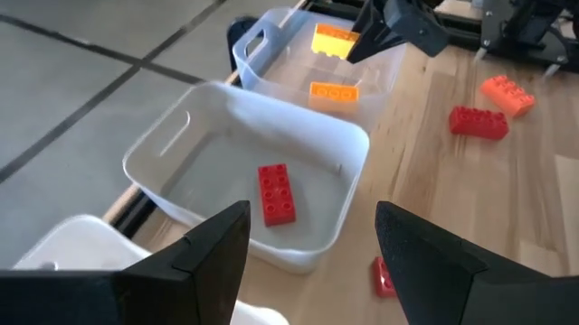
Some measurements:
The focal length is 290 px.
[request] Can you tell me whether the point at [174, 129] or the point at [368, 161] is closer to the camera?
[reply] the point at [174, 129]
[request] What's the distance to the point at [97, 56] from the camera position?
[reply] approx. 190 cm
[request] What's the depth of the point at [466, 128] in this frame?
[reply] approx. 37 cm
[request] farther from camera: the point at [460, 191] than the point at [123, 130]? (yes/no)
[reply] no
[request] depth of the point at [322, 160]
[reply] approx. 33 cm
